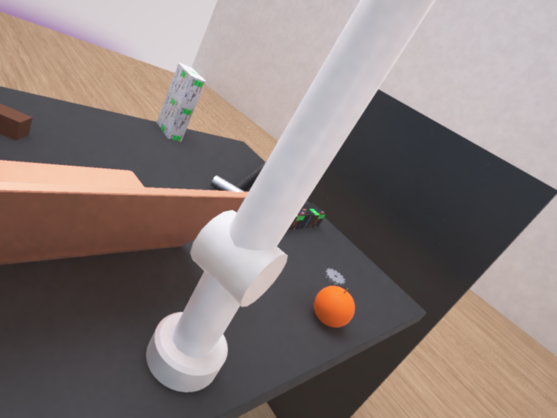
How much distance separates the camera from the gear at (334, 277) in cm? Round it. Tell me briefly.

The estimated depth of the gear at (334, 277) from the camera is 71cm.

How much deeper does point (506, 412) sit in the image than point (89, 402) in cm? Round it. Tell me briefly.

Behind point (89, 402), at a greater camera distance, sits point (506, 412), by 177cm.

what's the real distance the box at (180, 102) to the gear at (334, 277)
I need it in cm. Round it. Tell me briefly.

Between the box at (180, 102) and the gear at (334, 277), the distance is 56cm.

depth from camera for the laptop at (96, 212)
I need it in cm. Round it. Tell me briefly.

The laptop at (96, 212) is at a depth of 34cm.

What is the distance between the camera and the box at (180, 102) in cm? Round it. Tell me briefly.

The box at (180, 102) lies at roughly 88cm from the camera.

